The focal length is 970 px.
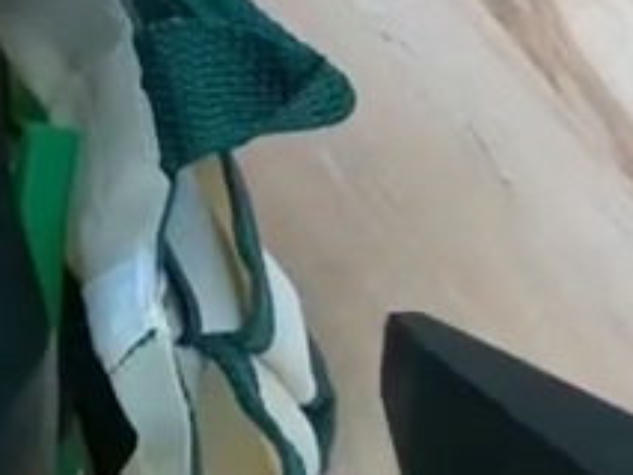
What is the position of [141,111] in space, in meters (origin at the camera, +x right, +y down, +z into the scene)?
(-0.028, -0.020, 0.150)

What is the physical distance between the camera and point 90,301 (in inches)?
6.03

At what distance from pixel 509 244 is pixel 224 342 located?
11.0 cm

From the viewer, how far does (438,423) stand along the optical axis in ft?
0.314

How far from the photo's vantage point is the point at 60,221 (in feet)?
0.509

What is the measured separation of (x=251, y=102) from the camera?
0.487 ft

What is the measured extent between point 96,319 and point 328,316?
113 mm

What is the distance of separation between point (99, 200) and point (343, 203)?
4.69 inches

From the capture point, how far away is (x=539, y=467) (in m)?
0.079

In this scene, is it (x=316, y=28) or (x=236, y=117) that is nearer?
(x=236, y=117)

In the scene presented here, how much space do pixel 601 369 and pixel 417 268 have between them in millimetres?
48

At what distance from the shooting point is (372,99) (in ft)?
0.882

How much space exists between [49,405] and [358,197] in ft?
0.580

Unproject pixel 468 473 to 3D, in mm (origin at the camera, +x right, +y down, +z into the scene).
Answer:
(13, 21, 90)

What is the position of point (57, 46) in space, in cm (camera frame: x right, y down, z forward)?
(-4.3, -3.2, 15.6)

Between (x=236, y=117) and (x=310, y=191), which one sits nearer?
(x=236, y=117)

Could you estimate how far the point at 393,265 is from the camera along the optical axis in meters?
0.257

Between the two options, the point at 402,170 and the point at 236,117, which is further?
the point at 402,170

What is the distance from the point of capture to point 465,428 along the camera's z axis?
0.296 ft

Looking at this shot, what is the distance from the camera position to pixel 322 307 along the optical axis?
0.259 m

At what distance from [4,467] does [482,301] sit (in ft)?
0.609
